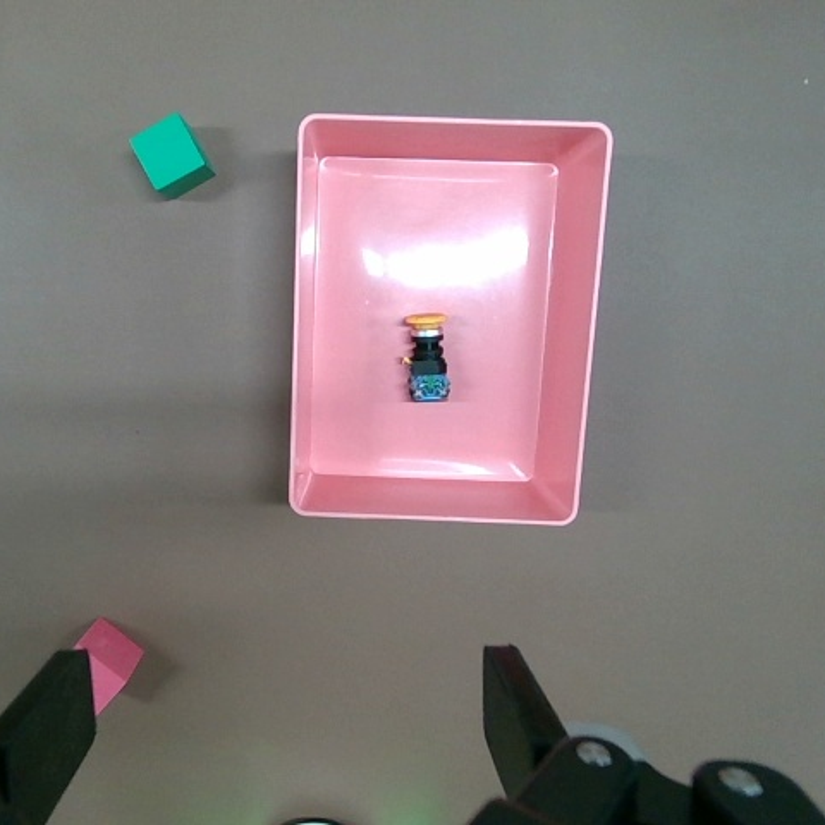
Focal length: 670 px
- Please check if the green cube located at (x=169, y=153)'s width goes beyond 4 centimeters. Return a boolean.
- true
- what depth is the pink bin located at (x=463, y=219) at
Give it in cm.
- 61.2 centimeters
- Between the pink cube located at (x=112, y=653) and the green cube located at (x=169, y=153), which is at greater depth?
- the pink cube
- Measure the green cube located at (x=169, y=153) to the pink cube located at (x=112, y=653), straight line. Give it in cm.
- 47.3 centimeters
